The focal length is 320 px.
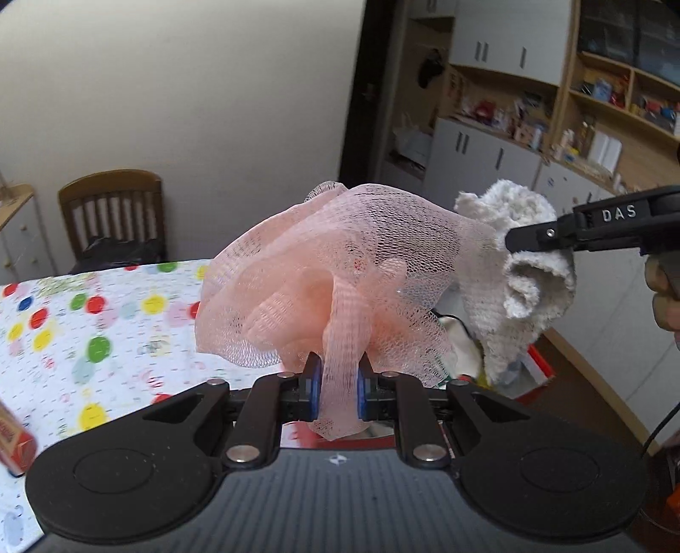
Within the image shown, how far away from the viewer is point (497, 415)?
0.078 m

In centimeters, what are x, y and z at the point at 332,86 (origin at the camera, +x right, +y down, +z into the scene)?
(-1.7, -76.7, 107.2)

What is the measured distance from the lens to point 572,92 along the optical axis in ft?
3.941

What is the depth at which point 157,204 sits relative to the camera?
950 mm

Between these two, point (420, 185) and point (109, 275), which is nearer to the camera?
point (109, 275)

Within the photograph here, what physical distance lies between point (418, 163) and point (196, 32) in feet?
7.479

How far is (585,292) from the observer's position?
1382mm

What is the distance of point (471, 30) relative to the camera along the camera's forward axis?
161.0 centimetres

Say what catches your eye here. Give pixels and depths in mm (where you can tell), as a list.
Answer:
- towel (523,281): 174 mm
- box (540,370): 308 mm
- dotted cloth (85,323): 383 mm
- pink mesh bath pouf (336,277)

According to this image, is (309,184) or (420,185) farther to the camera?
(420,185)

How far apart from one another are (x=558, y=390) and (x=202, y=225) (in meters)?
1.912

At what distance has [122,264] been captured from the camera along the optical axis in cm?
88.6

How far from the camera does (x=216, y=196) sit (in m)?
1.150

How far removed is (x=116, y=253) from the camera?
92.8 cm

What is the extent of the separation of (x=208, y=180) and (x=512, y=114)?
2162 mm

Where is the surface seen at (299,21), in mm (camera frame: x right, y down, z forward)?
(-135, -953, 859)

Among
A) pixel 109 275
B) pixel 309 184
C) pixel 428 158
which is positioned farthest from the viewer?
pixel 428 158

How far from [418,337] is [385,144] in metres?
3.076
